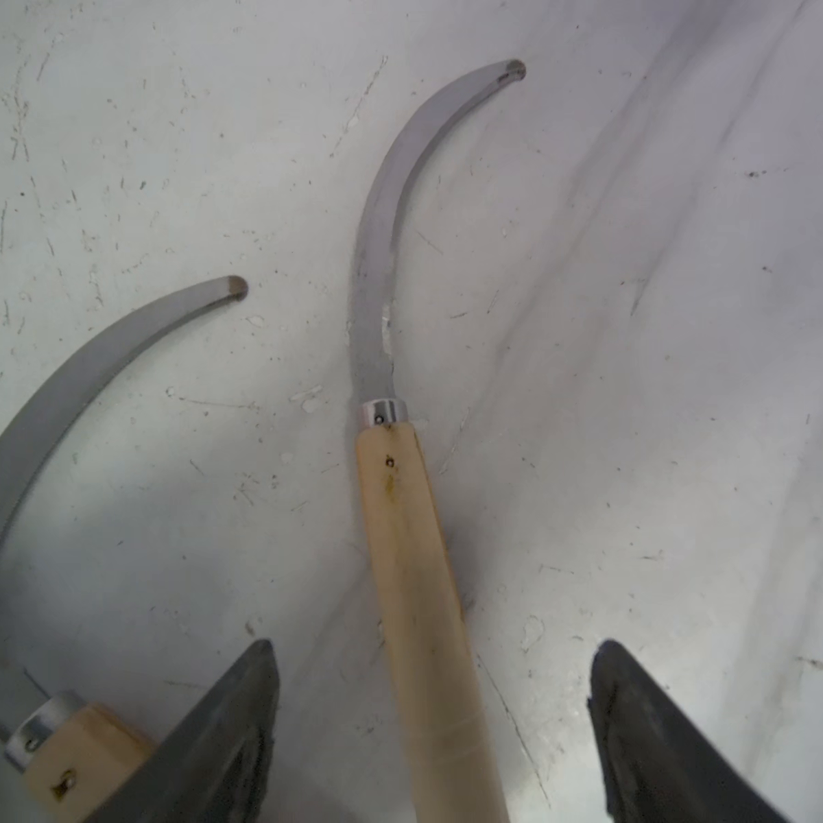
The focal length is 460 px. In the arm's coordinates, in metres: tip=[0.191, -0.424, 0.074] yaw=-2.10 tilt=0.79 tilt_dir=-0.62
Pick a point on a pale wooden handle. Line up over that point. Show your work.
Pale wooden handle: at (407, 557)
Spot straight below the gripper: (433, 642)
Gap right in the picture ≈ -0.008 m
Gap up in the picture ≈ 0.021 m
Picture right, in the arm's axes = (cos(yaw), sin(yaw)) = (cos(-2.10), sin(-2.10)) = (-0.505, -0.863)
Picture up, in the arm's axes = (-sin(yaw), cos(yaw)) = (0.863, -0.505)
Move = gap right × picture right + gap up × picture up = -0.008 × (-0.505, -0.863) + 0.021 × (0.863, -0.505) = (0.022, -0.004) m
Goal = tip + move = (0.191, -0.424) + (0.022, -0.004) = (0.213, -0.428) m
Distance to move = √(0.022² + (-0.004)²) = 0.022 m
Already lined up (within 0.02 m)? 0.022 ≥ 0.02, so no
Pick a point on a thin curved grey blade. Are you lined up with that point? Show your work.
Thin curved grey blade: at (376, 234)
Spot straight below the gripper: (433, 642)
Gap right in the picture ≈ -0.021 m
Gap up in the picture ≈ 0.133 m
Picture right, in the arm's axes = (cos(yaw), sin(yaw)) = (cos(-2.10), sin(-2.10)) = (-0.505, -0.863)
Picture up, in the arm's axes = (-sin(yaw), cos(yaw)) = (0.863, -0.505)
Move = gap right × picture right + gap up × picture up = -0.021 × (-0.505, -0.863) + 0.133 × (0.863, -0.505) = (0.125, -0.049) m
Goal = tip + move = (0.191, -0.424) + (0.125, -0.049) = (0.316, -0.473) m
Distance to move = √(0.125² + (-0.049)²) = 0.134 m
Lined up (within 0.02 m)? 0.134 ≥ 0.02, so no
